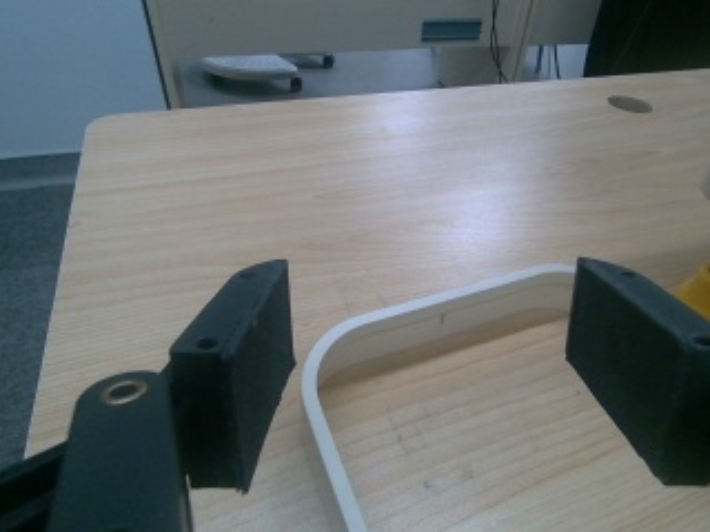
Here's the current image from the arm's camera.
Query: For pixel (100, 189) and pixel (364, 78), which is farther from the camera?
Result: pixel (364, 78)
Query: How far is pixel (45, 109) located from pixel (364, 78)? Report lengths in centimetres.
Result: 123.7 cm
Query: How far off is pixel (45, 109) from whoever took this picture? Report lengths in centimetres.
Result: 132.3 cm
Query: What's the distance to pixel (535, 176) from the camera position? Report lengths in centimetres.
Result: 38.9 cm
